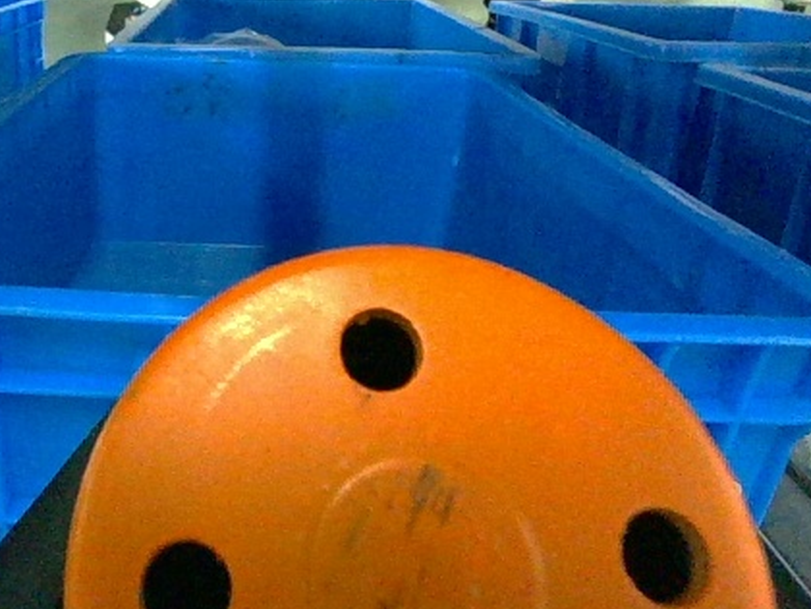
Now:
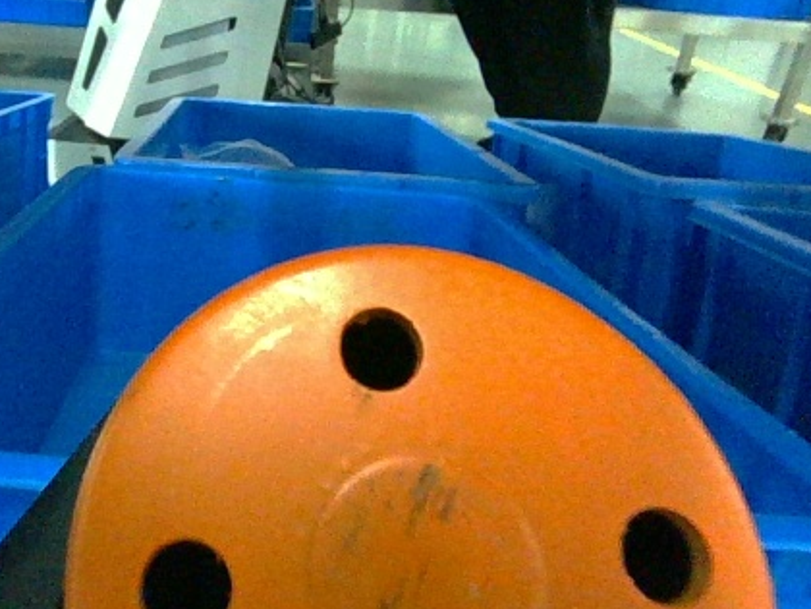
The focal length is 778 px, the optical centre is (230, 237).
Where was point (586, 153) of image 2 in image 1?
[589, 25]
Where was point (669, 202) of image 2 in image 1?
[674, 65]
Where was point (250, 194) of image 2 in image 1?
[246, 75]
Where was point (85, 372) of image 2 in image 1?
[90, 261]
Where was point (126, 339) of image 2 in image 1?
[129, 228]
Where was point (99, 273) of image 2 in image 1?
[98, 163]
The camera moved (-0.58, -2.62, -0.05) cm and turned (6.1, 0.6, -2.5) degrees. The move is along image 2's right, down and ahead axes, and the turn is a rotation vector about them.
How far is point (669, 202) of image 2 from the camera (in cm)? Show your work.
Match in image 1: (674, 65)
Lens distortion: small
With the camera's turn undone = (674, 65) rotated by (-6.1, -0.6, 2.5) degrees = (661, 170)
Parallax in y = 170 − 202 = -32 px
Pixels from centre = 170 − 237 = -67 px
Depth = (focal length × move down − pixels from centre × move ahead) ÷ parallax = (778 × (-2.62) − (-67) × (-0.05)) ÷ (-32) = (-2038.36 − 3.35) ÷ (-32) = -2041.71 ÷ (-32) = 63.8 cm
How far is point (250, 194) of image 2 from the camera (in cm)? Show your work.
Match in image 1: (246, 75)
Lens distortion: small
With the camera's turn undone = (246, 75) rotated by (-6.1, -0.6, 2.5) degrees = (243, 161)
Parallax in y = 161 − 194 = -33 px
Pixels from centre = 161 − 237 = -76 px
Depth = (focal length × move down − pixels from centre × move ahead) ÷ parallax = (778 × (-2.62) − (-76) × (-0.05)) ÷ (-33) = (-2038.36 − 3.8) ÷ (-33) = -2042.16 ÷ (-33) = 61.9 cm
